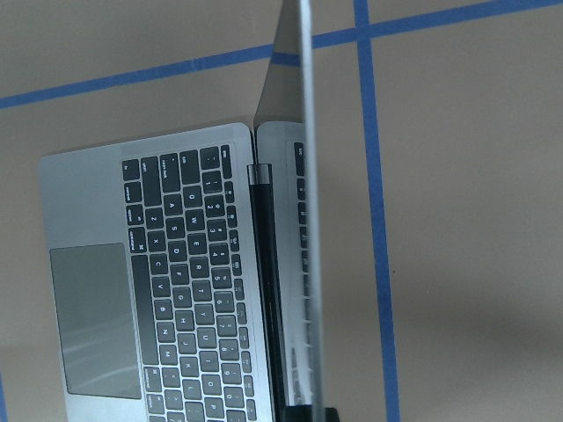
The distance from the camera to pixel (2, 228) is 40.2 centimeters.
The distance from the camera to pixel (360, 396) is 32.1 centimeters.
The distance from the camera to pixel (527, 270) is 28.1 centimeters.
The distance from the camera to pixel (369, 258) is 31.0 centimeters.
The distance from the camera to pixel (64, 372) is 38.2 centimeters.
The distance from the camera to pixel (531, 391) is 28.7 centimeters.
